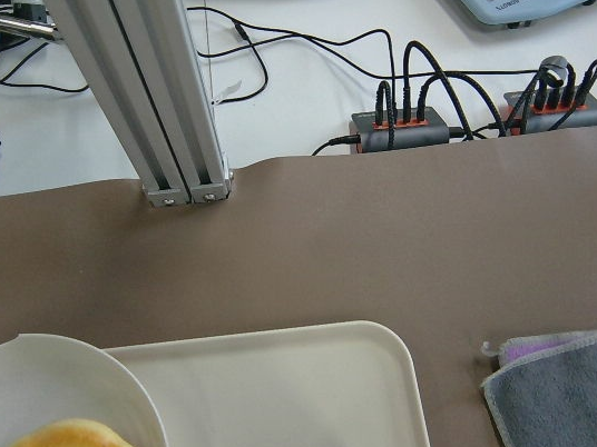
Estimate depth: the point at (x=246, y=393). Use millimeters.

about 360 mm

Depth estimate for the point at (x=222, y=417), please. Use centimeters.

about 35.3 cm

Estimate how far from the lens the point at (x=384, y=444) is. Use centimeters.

about 34.6 cm

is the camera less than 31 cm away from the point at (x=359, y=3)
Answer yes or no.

no

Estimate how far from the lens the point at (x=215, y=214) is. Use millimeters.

about 420 mm

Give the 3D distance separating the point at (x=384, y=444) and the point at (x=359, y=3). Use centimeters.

about 53.8 cm

